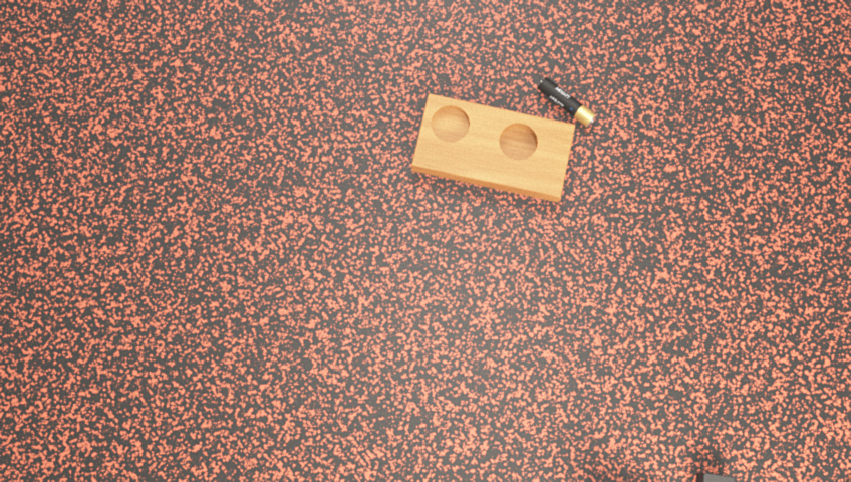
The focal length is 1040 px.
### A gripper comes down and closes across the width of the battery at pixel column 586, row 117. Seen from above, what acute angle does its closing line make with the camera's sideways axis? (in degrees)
~50 degrees

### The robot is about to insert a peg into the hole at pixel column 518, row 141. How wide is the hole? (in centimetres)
~2.6 centimetres

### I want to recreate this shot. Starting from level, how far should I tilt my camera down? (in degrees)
~77 degrees

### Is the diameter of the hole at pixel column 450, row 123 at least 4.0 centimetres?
no

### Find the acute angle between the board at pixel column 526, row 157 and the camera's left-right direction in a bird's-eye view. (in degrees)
~13 degrees

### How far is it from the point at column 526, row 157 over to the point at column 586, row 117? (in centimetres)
~4.9 centimetres

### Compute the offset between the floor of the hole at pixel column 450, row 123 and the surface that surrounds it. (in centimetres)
~0.6 centimetres

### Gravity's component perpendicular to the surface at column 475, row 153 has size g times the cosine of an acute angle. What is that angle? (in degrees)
~0 degrees

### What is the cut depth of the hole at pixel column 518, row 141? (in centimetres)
~1.0 centimetres

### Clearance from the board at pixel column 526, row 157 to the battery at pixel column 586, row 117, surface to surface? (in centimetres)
~0.7 centimetres

